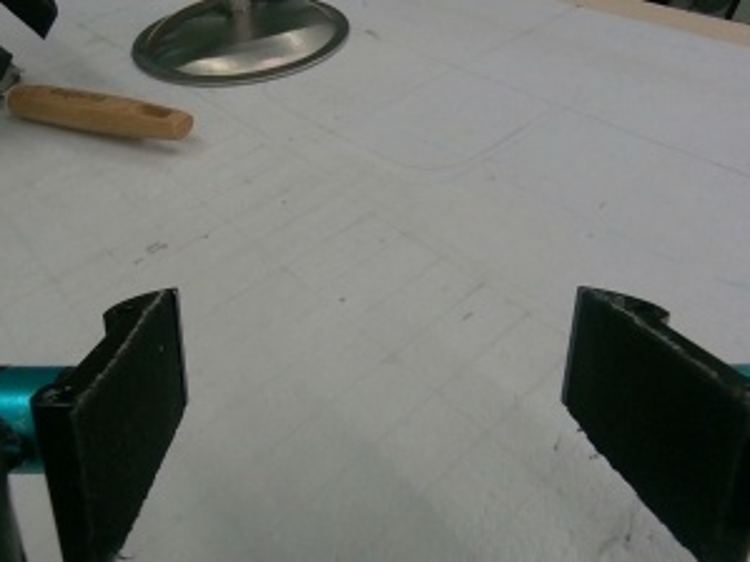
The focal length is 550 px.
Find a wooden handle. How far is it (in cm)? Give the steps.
Pixel: (91, 111)
Opposite edges: (96, 132), (103, 92)
Apparent size = sqrt((103 - 96)^2 + (132 - 92)^2) = 41 px
Physical size: about 2.0 cm
Depth = focal length * physical size / apparent size = 550 * 2.0 / 41 = 26.8 cm
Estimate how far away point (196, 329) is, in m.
0.196
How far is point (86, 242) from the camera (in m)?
0.234
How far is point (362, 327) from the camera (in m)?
0.191
